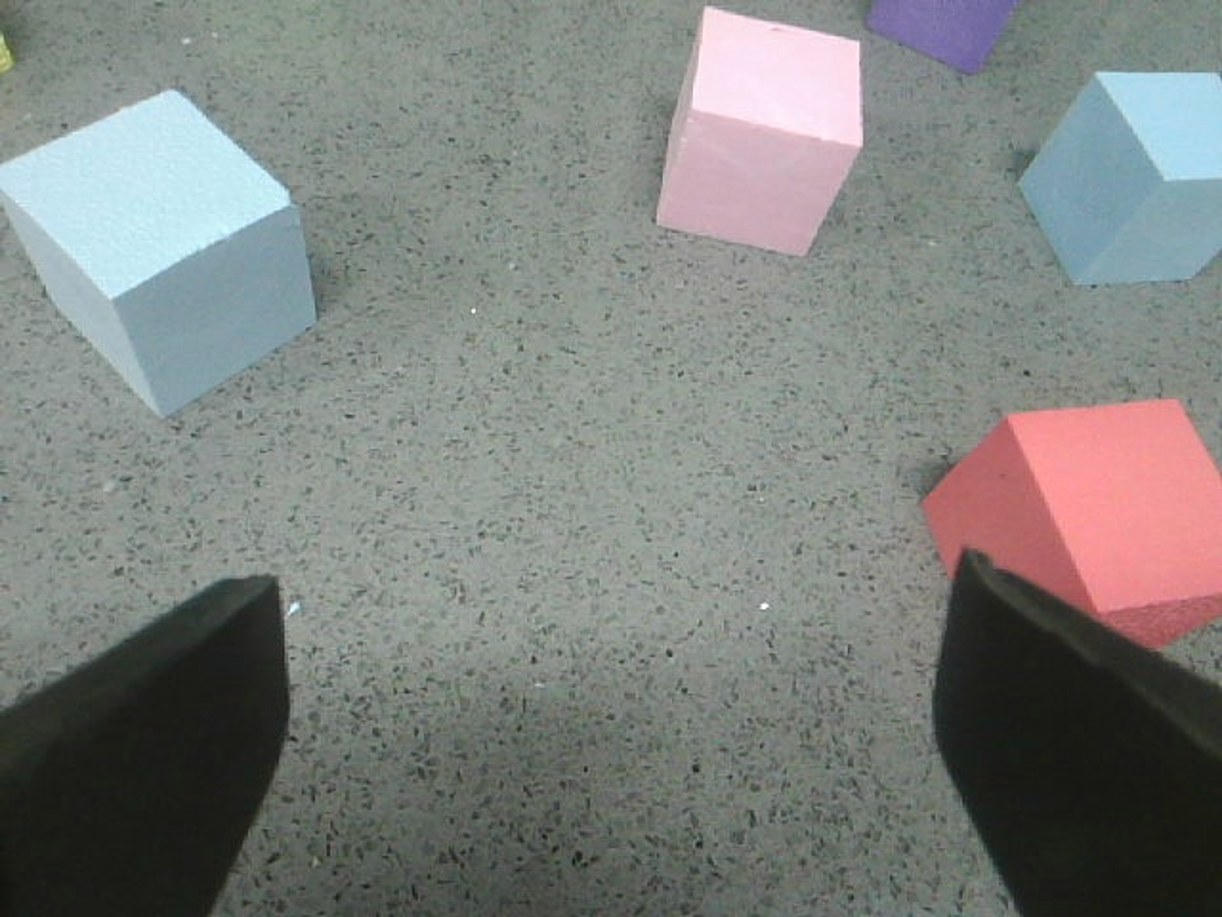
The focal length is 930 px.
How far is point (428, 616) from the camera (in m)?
0.278
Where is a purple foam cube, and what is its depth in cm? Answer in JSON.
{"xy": [957, 33], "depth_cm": 45.0}
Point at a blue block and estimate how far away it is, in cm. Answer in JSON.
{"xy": [1121, 186], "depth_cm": 36.7}
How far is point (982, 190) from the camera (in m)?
0.420
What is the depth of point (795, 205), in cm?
35.8
